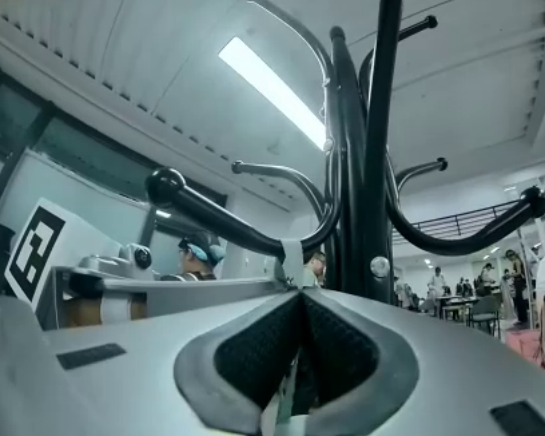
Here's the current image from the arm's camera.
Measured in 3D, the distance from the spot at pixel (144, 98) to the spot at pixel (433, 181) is 3.82m.
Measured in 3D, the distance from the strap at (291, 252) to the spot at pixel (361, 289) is 0.05m.
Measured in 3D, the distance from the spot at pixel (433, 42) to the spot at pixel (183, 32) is 1.89m.
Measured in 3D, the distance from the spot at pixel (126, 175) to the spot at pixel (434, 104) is 3.52m.
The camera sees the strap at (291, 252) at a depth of 0.12m.
